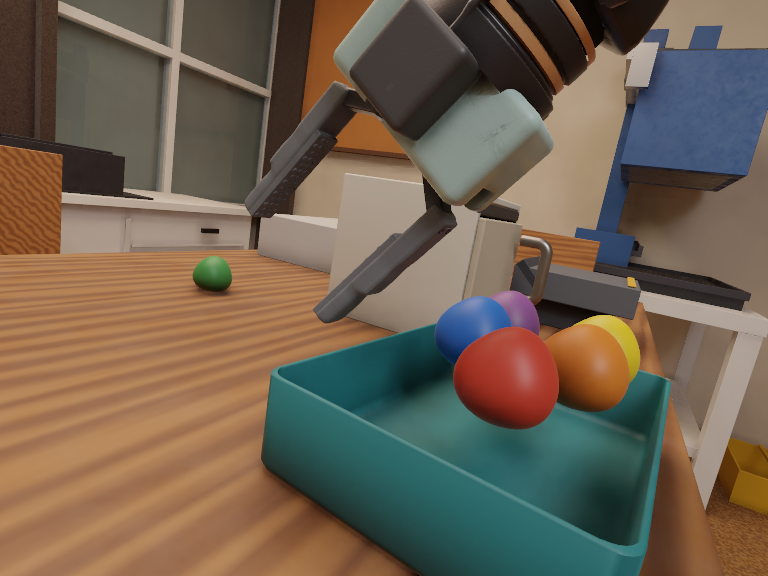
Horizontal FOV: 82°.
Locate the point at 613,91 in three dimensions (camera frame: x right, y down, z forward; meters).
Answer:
(1.270, -1.087, 2.456)

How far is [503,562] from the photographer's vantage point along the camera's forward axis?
146 millimetres

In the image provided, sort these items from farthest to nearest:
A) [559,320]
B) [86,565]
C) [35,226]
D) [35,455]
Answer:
1. [35,226]
2. [559,320]
3. [35,455]
4. [86,565]

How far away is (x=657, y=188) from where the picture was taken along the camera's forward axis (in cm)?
240.0

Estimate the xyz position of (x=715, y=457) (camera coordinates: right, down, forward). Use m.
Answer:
(1.180, 0.603, 1.579)

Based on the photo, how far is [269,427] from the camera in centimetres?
20.8

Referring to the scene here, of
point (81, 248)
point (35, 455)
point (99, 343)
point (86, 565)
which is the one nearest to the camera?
point (86, 565)

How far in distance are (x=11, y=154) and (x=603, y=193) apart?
2602 mm

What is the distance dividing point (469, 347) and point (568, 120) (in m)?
2.78

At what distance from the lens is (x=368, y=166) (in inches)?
127.00

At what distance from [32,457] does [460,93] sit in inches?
9.40

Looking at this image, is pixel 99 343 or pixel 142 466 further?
pixel 99 343

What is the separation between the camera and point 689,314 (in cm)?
157.3

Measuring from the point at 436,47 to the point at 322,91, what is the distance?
3410mm

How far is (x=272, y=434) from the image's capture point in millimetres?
207

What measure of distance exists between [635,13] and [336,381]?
0.21 meters

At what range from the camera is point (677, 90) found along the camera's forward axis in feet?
5.55

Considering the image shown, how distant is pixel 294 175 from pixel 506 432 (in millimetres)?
206

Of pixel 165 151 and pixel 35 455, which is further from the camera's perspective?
pixel 165 151

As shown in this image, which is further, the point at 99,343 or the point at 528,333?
the point at 99,343

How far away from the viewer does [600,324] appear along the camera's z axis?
0.821 feet

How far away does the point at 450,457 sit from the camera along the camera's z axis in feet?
0.81

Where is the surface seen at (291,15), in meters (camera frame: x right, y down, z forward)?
(-0.686, -2.021, 3.292)
